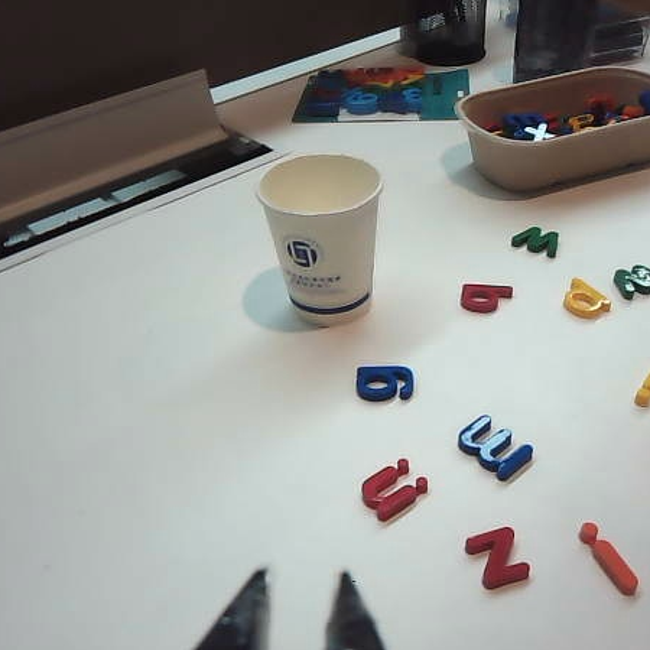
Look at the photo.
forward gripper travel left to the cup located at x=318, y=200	33.6 cm
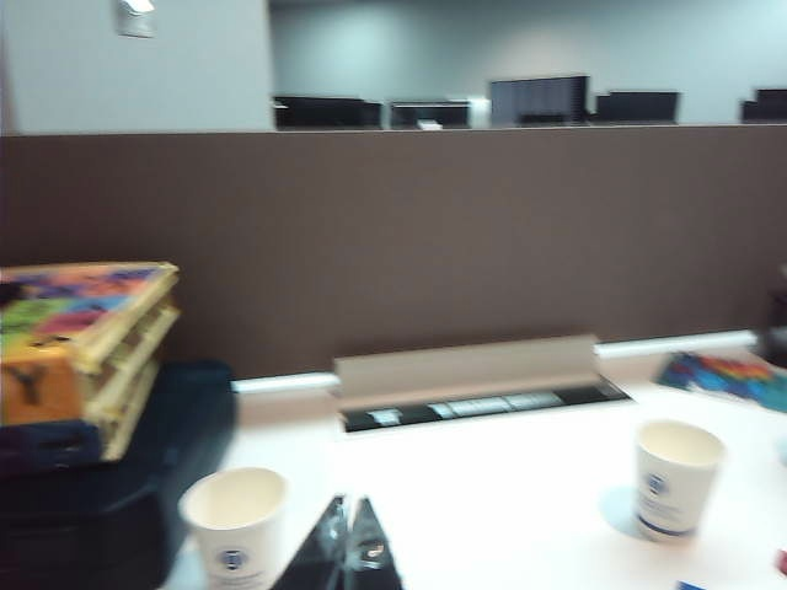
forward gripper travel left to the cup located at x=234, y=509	23.4 cm
